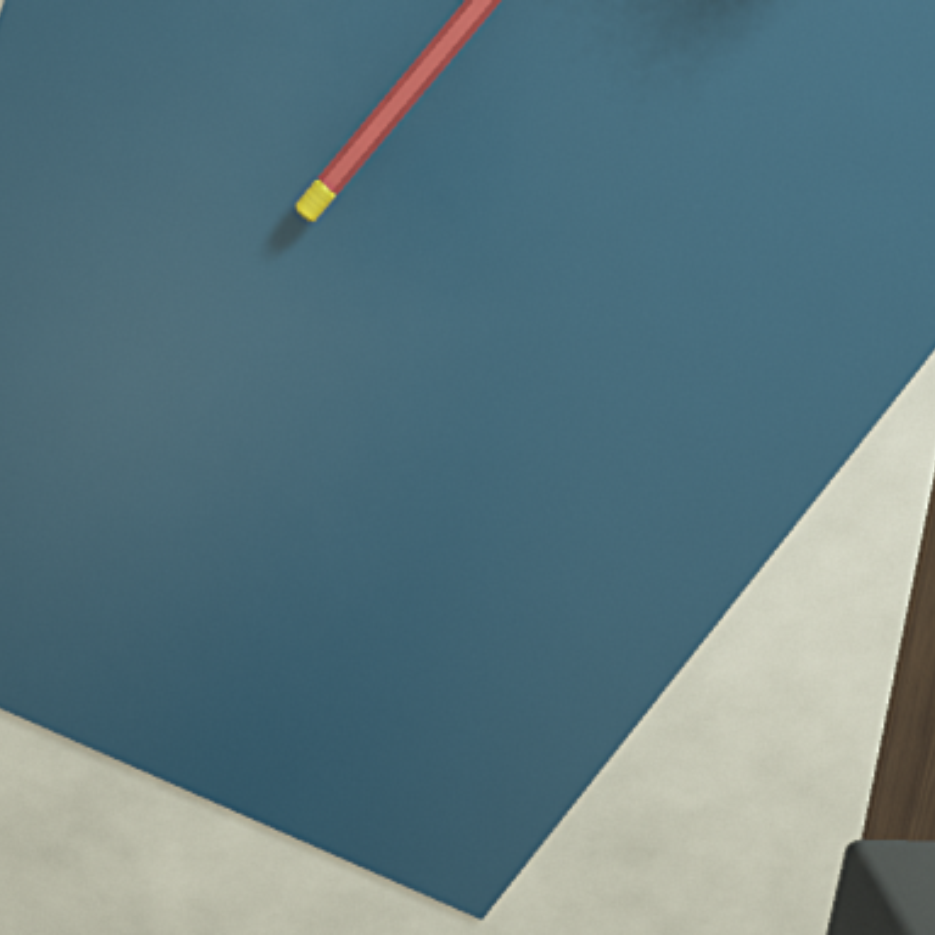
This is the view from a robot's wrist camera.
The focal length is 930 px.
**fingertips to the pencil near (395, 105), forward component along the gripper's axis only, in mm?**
227 mm.

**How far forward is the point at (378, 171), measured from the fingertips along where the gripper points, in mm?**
235 mm.

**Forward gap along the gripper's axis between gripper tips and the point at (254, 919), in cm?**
24.5 cm.

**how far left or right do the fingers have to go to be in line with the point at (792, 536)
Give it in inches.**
Right 5.6 in.

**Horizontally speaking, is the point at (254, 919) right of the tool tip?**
Nope.

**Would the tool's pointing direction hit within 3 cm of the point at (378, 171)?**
Nope.

